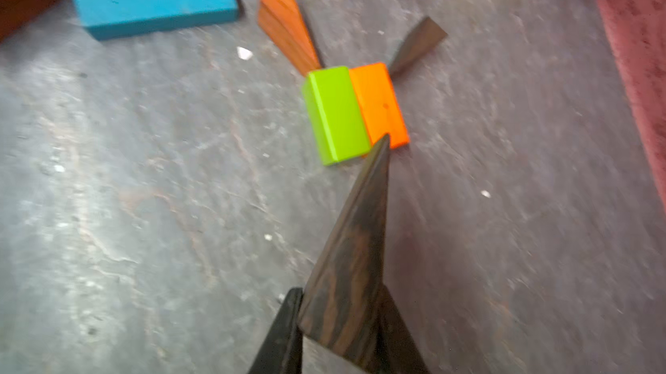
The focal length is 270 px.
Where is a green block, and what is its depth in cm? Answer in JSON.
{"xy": [329, 92], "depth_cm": 18.6}
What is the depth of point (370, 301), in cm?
7.7
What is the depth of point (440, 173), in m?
0.242
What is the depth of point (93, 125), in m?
0.164
